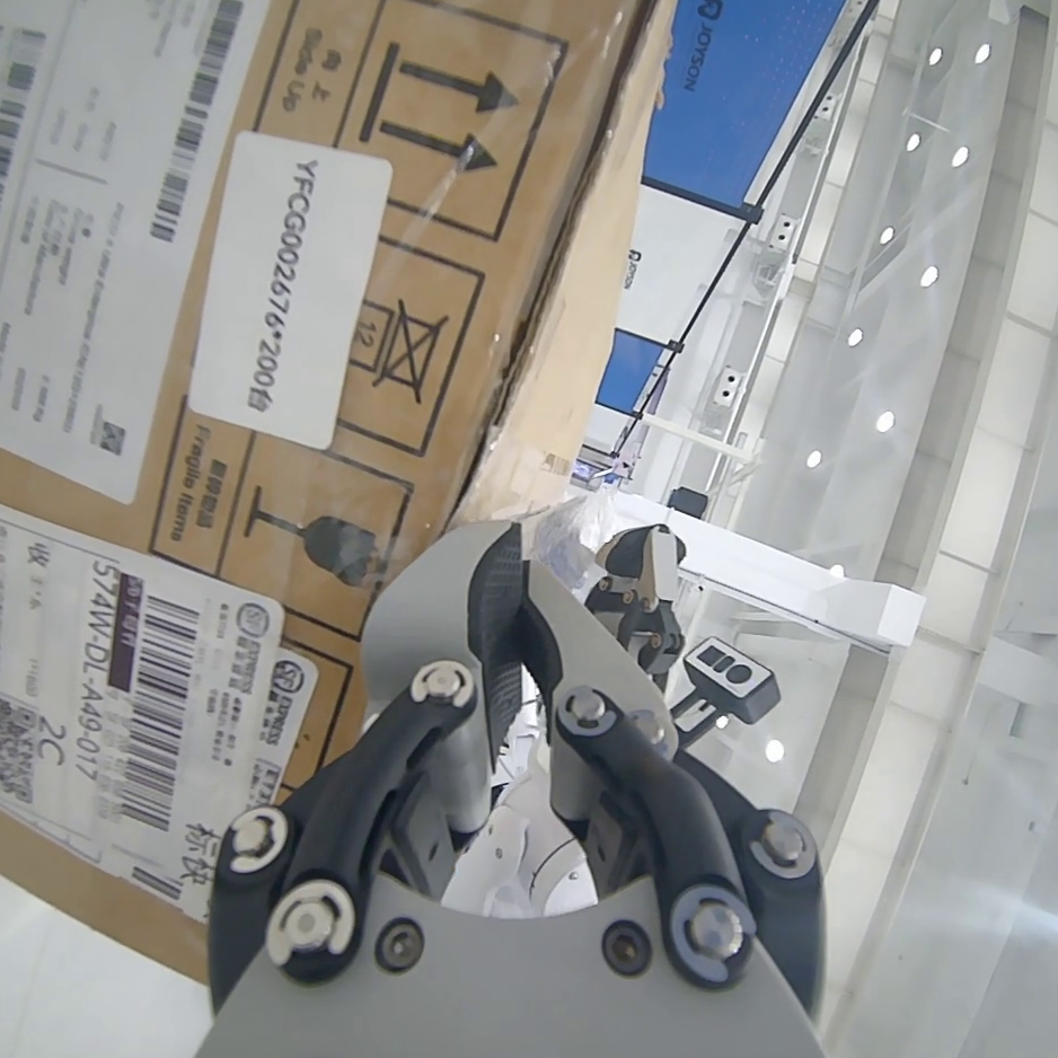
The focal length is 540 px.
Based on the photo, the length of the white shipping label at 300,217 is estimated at 50 millimetres.
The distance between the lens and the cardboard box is 110 millimetres.
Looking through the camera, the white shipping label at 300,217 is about 91 millimetres away.
